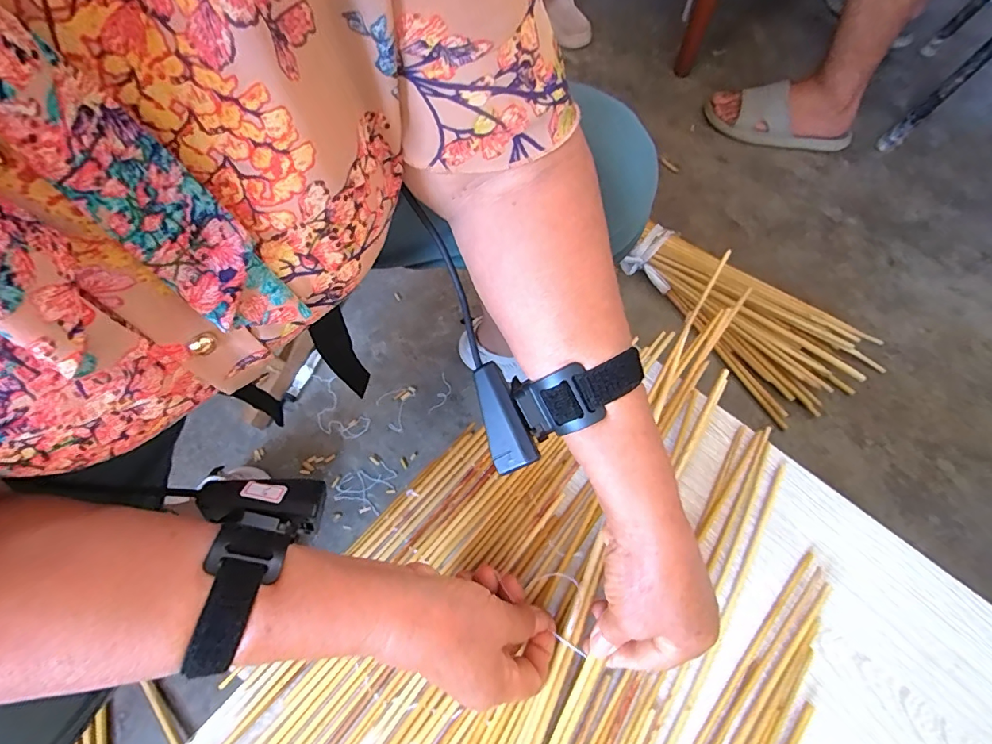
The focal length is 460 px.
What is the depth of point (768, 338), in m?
0.729
